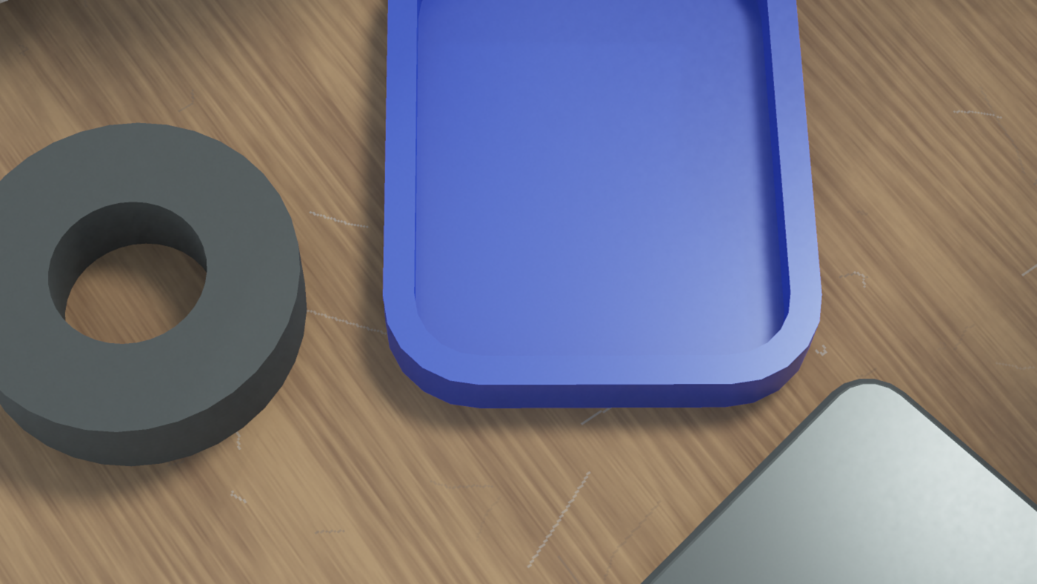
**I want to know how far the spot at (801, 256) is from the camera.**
About 41.6 cm.

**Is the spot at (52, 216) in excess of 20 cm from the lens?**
Yes.

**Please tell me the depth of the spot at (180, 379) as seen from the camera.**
About 39.4 cm.

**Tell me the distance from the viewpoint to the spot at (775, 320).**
About 42.0 cm.

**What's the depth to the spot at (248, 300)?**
About 40.2 cm.

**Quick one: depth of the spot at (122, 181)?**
About 41.3 cm.

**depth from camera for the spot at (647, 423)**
About 41.3 cm.

